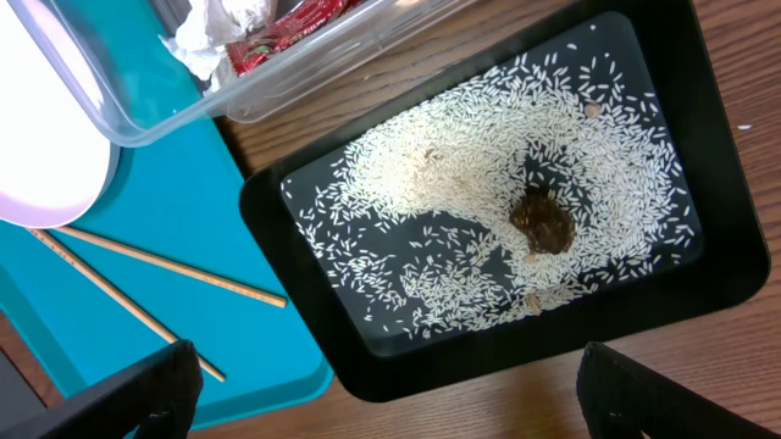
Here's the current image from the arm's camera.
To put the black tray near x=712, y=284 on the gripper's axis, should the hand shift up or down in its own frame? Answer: Down
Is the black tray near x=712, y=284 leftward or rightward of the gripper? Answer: Right
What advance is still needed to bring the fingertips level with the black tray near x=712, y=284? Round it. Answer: About 13 centimetres
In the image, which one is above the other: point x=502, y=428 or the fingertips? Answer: The fingertips
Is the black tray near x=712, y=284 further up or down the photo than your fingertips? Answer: Up
